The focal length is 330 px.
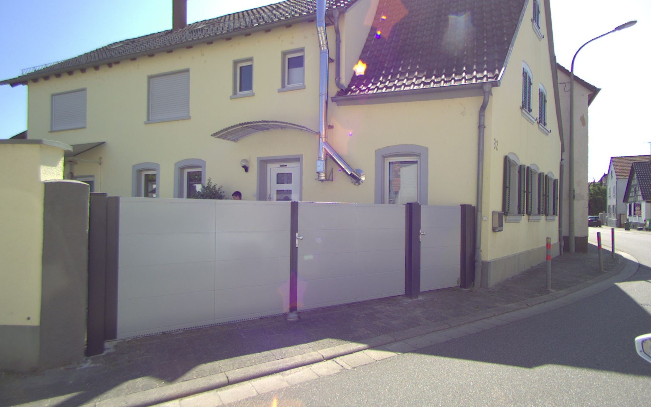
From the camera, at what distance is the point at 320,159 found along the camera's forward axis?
7.54 m

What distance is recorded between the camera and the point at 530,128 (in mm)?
9387

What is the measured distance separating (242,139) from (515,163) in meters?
6.95

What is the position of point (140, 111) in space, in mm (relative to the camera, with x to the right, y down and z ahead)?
(-5681, -2754, 10118)

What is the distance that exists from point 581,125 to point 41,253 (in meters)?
16.0

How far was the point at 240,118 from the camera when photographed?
304 inches

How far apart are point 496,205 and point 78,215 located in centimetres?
716

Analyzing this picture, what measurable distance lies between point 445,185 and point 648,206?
44836 mm

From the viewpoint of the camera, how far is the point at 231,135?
8839 mm

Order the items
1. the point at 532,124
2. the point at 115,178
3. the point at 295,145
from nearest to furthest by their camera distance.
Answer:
the point at 295,145, the point at 532,124, the point at 115,178

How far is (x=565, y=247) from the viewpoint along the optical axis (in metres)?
12.8

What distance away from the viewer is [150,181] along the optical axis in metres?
11.5

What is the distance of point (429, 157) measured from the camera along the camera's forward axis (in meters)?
7.07

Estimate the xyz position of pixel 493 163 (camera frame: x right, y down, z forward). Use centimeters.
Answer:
(342, -84, 691)

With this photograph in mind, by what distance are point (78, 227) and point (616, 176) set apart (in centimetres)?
6191

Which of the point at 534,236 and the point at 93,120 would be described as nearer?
the point at 534,236

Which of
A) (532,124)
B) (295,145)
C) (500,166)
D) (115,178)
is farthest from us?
(115,178)

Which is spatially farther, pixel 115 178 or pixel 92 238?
pixel 115 178

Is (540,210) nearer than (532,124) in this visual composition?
No

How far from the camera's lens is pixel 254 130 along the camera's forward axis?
8663 mm

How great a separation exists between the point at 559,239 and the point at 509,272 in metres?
6.76

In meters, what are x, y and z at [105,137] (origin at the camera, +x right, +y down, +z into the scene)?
(-7.09, -2.09, 10.63)

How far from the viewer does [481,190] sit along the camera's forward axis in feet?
21.9
